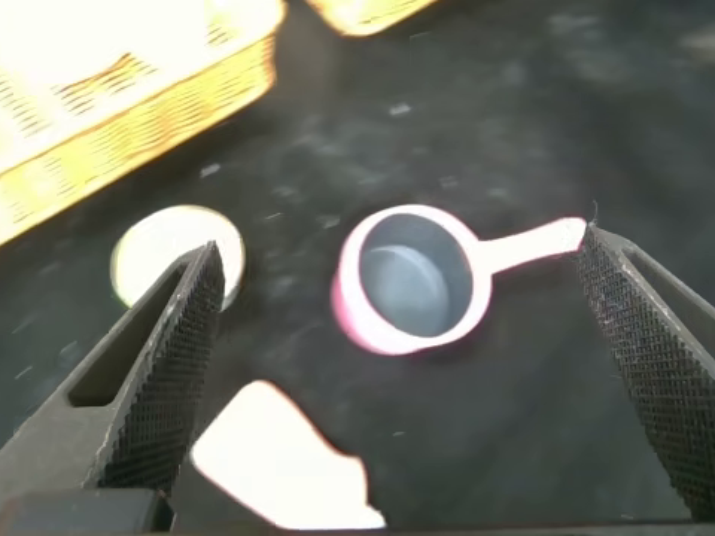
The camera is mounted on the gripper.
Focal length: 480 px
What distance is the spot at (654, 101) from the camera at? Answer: 46.5 centimetres.
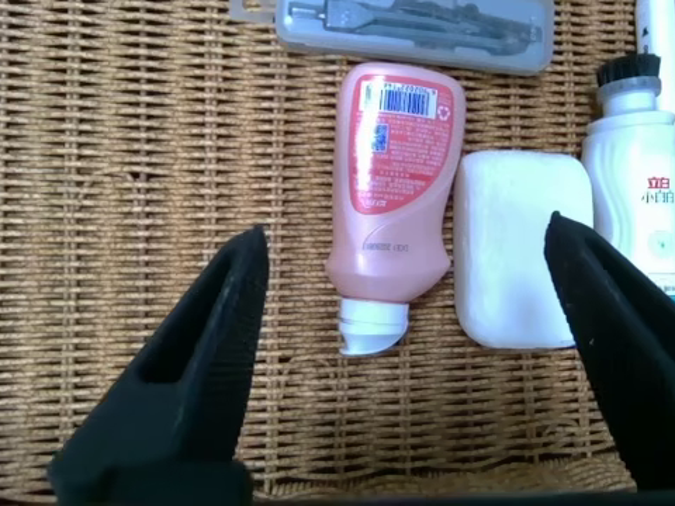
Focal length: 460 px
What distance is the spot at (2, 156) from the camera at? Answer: 19.8 centimetres.
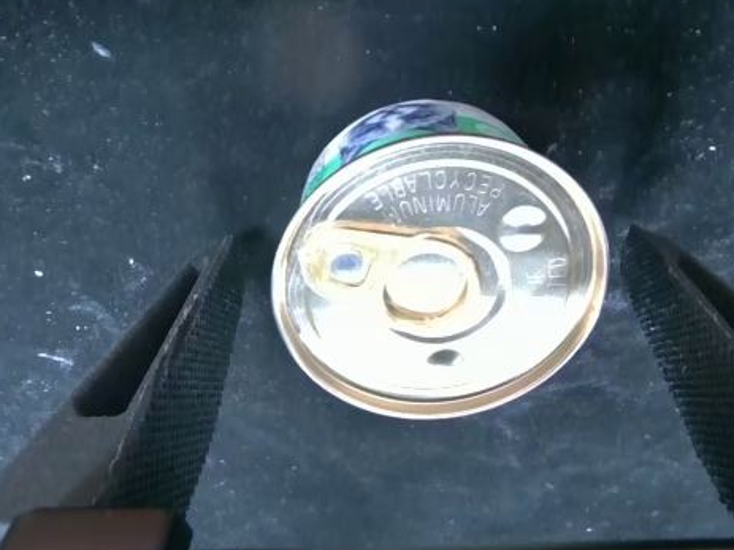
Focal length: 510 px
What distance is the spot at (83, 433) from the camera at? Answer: 7.5 centimetres.
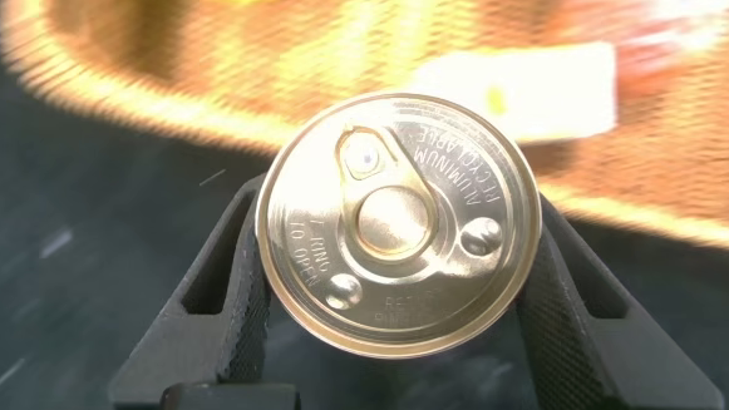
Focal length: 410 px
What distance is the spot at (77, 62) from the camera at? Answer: 14.0 centimetres.
